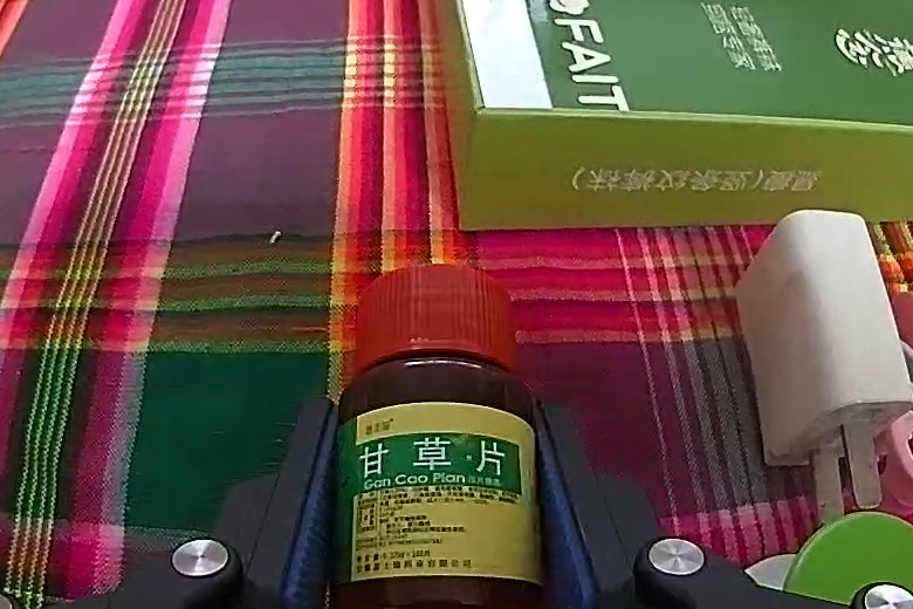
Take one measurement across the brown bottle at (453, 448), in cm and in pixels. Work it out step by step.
Actual size ≈ 2.8 cm
Endpoints: (338, 448), (534, 448)
Size in pixels = 534 - 338 = 196 px
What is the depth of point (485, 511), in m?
0.090
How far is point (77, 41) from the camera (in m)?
0.194
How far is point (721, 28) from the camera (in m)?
0.203
